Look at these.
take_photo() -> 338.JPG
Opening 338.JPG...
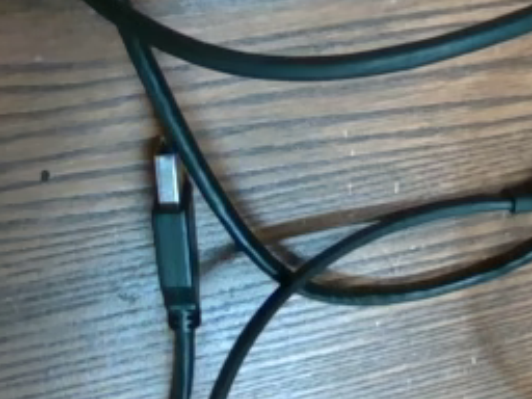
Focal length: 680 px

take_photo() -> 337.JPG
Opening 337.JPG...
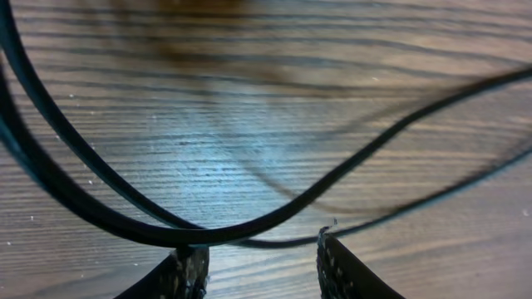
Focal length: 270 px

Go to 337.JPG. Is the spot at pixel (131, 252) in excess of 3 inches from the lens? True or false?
true

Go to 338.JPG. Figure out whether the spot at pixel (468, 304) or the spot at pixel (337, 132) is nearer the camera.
the spot at pixel (337, 132)

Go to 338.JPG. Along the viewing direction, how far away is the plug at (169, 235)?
6.5 inches

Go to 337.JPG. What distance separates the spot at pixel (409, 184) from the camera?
6.1 inches

